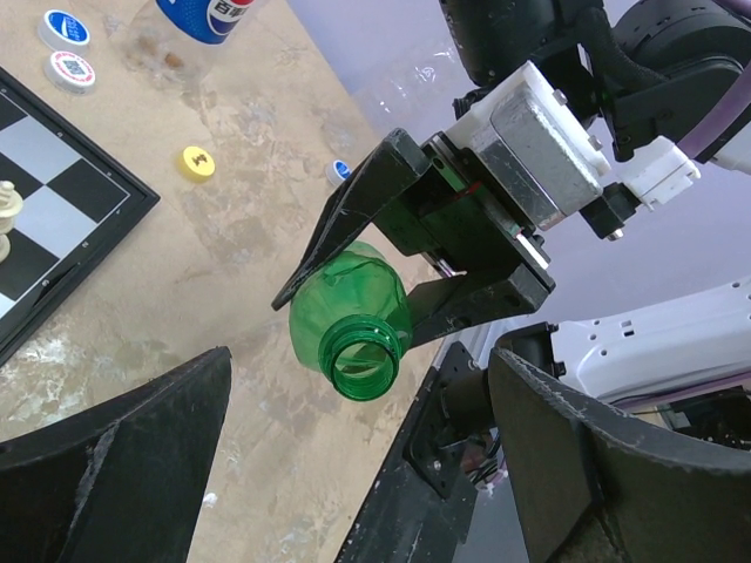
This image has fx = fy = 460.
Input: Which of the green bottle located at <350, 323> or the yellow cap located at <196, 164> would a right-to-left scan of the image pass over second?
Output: the yellow cap
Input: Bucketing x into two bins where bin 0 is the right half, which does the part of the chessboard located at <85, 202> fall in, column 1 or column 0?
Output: column 1
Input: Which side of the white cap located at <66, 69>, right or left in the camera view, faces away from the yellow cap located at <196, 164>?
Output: left
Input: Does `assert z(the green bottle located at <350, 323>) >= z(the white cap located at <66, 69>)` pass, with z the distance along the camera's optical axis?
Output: no
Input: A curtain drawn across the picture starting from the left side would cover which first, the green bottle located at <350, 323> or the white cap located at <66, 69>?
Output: the white cap
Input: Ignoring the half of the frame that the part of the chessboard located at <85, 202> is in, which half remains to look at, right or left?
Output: right
